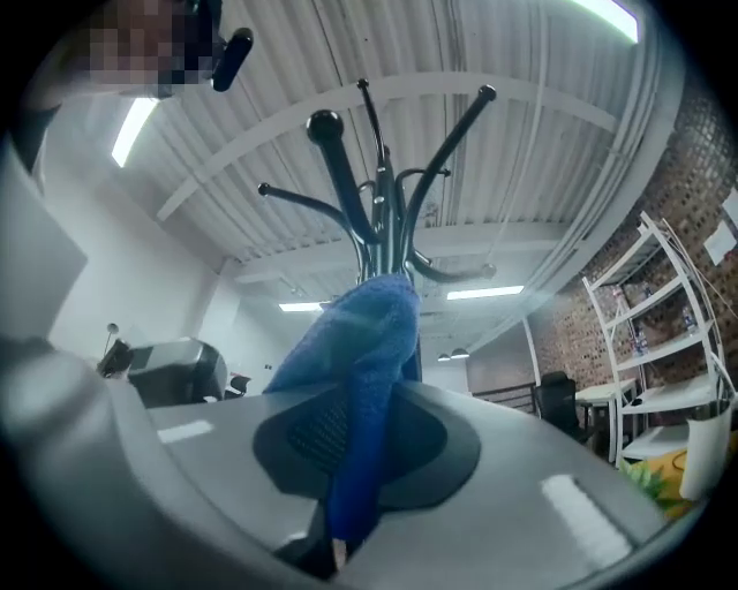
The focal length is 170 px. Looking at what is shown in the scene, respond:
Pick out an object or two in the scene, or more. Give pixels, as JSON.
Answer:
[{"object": "blue cloth", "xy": [360, 345]}]

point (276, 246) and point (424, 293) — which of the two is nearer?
point (276, 246)

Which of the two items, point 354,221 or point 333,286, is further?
point 333,286

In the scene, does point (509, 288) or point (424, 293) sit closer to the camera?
point (509, 288)

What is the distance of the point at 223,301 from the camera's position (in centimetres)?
250.4

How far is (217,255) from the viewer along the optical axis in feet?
7.996

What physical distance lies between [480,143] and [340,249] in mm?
1976

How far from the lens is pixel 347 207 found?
0.109m

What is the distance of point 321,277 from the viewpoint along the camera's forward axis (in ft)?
10.429

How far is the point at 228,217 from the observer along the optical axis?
1881 mm

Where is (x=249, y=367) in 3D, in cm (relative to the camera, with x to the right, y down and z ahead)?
(-250.2, 154.5, 291.3)

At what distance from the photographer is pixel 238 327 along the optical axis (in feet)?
9.236

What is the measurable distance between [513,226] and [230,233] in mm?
4049

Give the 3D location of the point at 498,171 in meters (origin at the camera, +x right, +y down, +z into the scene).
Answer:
(1.276, -1.222, 1.327)

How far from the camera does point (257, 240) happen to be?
91.79 inches

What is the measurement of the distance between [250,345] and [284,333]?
103.7cm

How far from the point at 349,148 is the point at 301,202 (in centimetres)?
159.4

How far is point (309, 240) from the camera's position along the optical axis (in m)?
2.371
